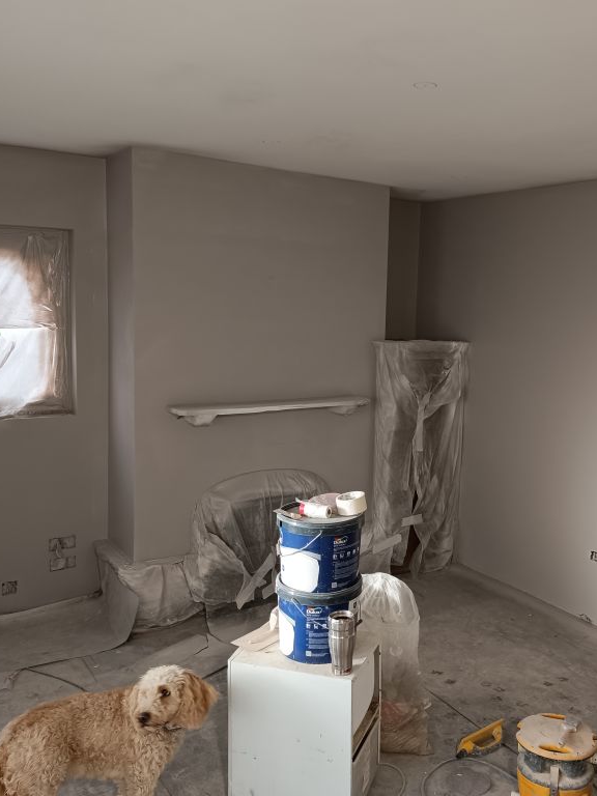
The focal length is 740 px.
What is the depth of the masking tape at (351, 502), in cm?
250.3
